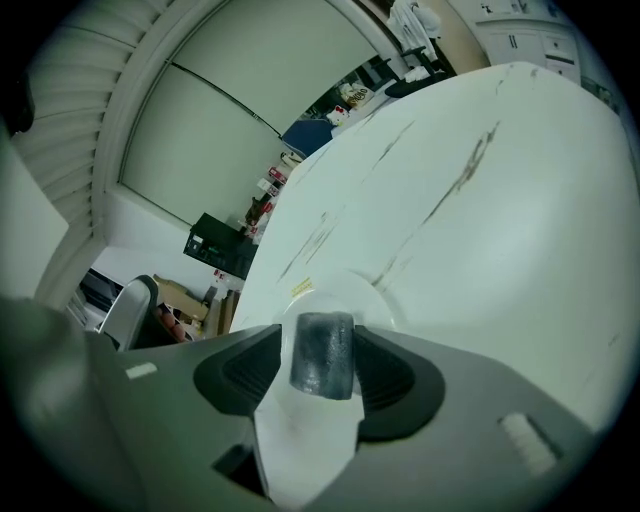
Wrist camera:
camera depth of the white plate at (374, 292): 12.0 centimeters
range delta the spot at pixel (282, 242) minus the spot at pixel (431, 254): 19.2 centimeters
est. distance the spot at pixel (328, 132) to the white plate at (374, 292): 142.6 centimeters
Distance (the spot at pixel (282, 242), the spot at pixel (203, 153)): 222.9 centimeters
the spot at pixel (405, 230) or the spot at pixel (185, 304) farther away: the spot at pixel (185, 304)
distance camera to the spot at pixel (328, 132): 107.0 centimeters
